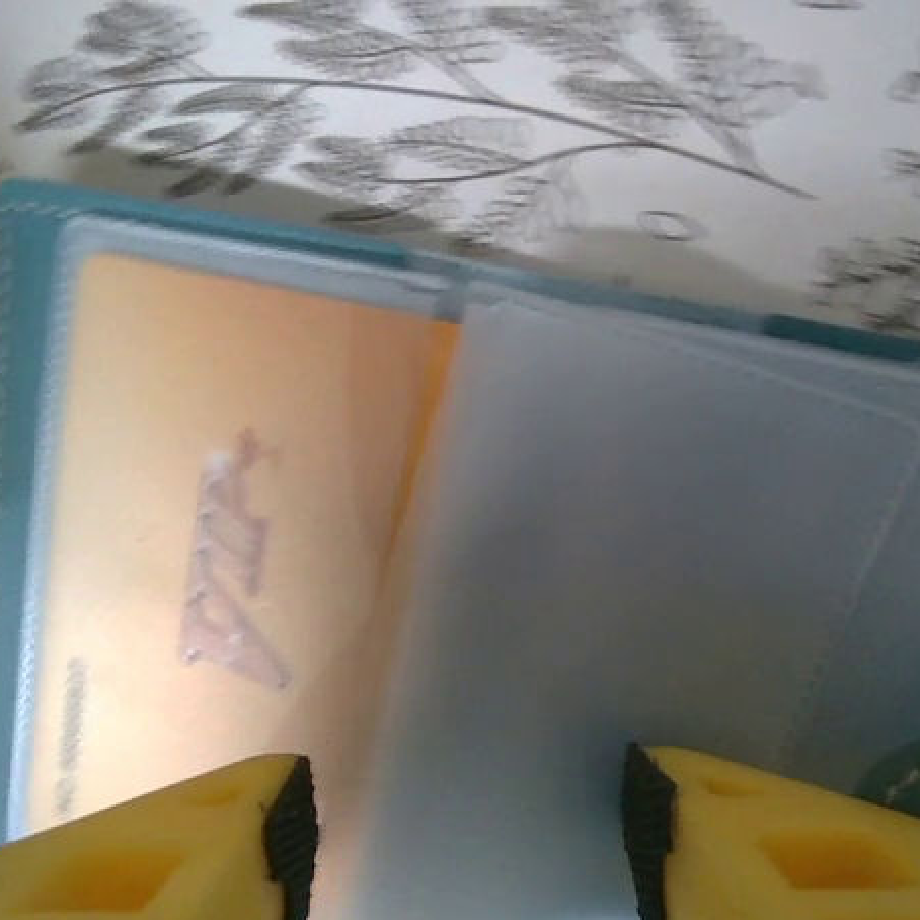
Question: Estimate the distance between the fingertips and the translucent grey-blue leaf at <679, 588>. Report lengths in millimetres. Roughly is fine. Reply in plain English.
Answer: 34 mm in a straight line.

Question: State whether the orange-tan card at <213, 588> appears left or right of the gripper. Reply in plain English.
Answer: Should be left.

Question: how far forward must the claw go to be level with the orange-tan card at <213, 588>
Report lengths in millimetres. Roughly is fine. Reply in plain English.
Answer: Roughly 23 mm ahead of the tips.

